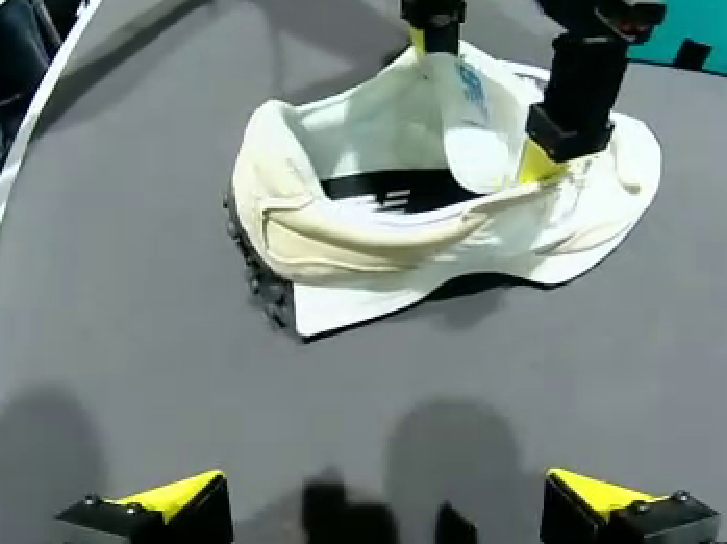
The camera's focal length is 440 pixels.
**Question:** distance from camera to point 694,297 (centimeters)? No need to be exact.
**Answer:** 25 centimeters

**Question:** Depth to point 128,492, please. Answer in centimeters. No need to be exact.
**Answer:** 21 centimeters

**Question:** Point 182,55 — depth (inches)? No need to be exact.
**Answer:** 16 inches

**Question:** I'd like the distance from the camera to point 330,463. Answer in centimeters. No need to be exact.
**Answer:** 22 centimeters

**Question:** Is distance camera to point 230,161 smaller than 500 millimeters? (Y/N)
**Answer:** Y

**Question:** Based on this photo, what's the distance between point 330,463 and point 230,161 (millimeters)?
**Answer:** 230 millimeters

